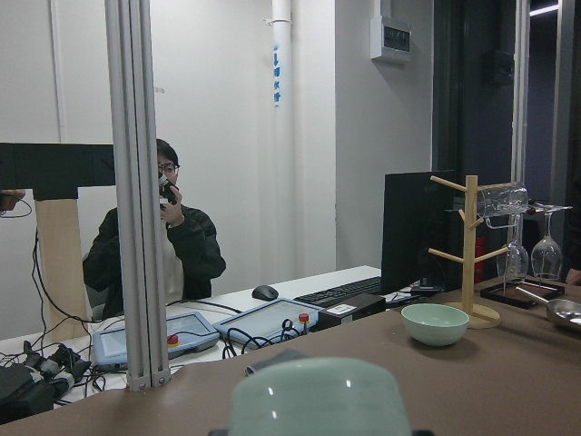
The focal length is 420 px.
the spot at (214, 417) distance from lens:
63 cm
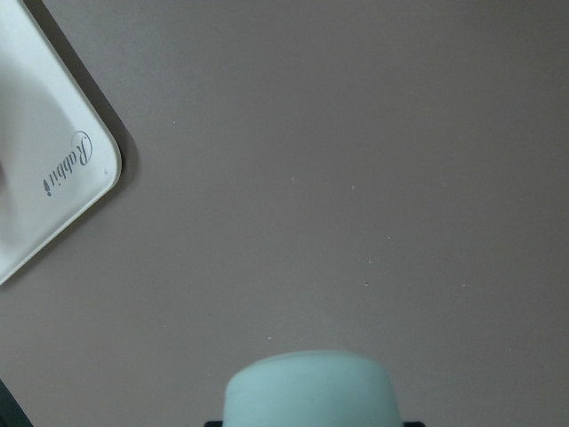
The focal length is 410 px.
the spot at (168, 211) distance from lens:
38 cm
